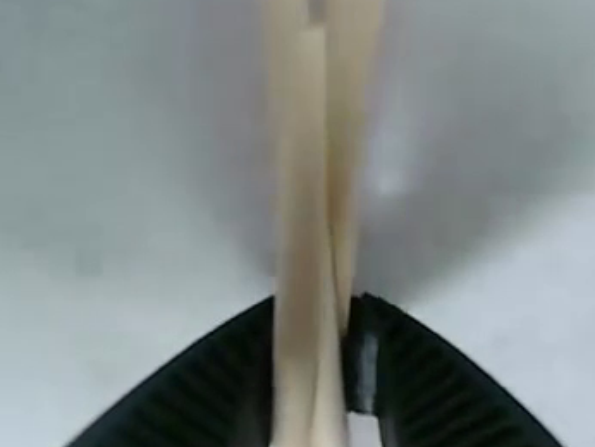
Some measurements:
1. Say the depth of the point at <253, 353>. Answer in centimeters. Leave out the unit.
11.4
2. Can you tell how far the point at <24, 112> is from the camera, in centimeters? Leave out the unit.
11.7
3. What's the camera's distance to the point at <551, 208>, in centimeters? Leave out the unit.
11.8
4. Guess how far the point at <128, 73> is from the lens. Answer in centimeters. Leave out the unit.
11.3
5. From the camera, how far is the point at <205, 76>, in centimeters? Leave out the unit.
11.2
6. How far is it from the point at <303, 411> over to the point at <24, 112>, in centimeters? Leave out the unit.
6.4
